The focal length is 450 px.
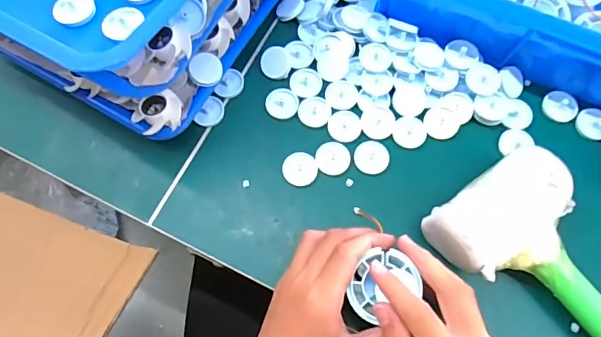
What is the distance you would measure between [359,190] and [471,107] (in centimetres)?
13.2

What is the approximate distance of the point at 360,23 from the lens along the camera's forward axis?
44.4cm

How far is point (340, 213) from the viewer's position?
408mm

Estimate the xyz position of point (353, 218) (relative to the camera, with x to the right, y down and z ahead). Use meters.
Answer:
(0.047, 0.045, 0.407)

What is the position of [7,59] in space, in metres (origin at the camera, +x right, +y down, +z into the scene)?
(-0.287, -0.107, 0.443)

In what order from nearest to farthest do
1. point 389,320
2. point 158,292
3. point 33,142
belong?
point 389,320
point 33,142
point 158,292

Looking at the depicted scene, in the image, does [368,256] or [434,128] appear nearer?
[368,256]

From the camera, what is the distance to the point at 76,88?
0.409m

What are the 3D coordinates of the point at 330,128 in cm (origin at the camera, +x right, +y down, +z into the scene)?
(2.8, -3.8, 42.6)

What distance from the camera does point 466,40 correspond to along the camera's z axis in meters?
0.437

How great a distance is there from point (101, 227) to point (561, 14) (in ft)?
3.419

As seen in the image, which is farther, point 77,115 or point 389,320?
point 77,115

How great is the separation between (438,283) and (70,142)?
1.149ft

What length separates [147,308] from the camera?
3.482 feet

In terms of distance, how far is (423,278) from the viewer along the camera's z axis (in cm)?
33.2

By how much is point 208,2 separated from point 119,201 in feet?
0.634

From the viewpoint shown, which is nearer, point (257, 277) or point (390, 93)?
point (257, 277)

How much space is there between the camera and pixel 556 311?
0.375 metres

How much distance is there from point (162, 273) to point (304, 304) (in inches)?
33.03

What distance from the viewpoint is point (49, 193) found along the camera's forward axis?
102.9cm

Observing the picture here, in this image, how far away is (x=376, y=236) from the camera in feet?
1.157

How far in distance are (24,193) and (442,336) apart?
103.0 centimetres

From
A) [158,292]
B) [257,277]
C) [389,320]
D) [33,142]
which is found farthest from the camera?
[158,292]
